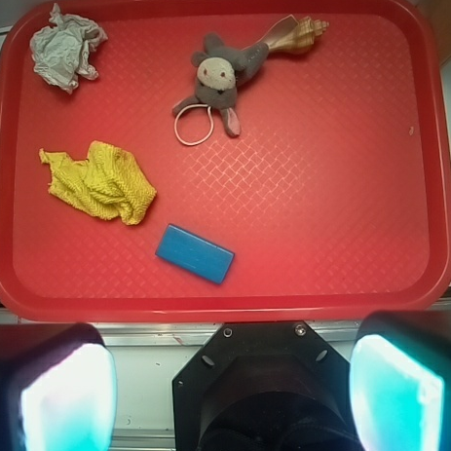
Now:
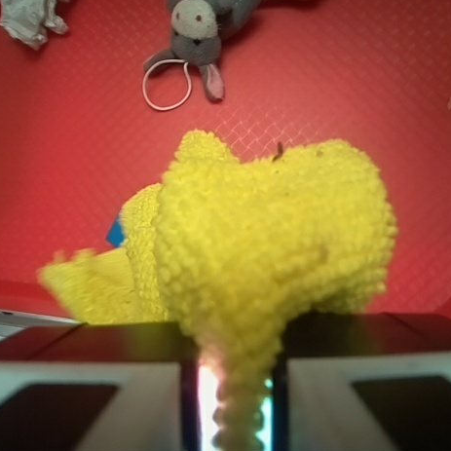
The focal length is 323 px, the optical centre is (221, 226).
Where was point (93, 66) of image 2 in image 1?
[124, 108]
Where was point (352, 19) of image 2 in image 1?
[334, 68]
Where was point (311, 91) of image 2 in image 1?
[307, 125]
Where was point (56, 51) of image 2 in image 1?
[88, 94]
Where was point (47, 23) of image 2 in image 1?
[80, 71]
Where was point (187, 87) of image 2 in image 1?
[210, 125]
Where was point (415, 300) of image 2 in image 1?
[398, 280]
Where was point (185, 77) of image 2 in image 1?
[208, 118]
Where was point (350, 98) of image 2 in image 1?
[337, 130]
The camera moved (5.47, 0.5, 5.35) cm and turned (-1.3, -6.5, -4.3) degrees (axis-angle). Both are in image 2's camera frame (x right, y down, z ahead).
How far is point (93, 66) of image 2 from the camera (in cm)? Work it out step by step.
In image 1: (124, 108)
Lens distortion: too large to triangulate
Depth ≈ 24.9 cm
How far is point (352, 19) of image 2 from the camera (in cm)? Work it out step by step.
In image 1: (334, 68)
Lens distortion: too large to triangulate
Depth ≈ 22.5 cm
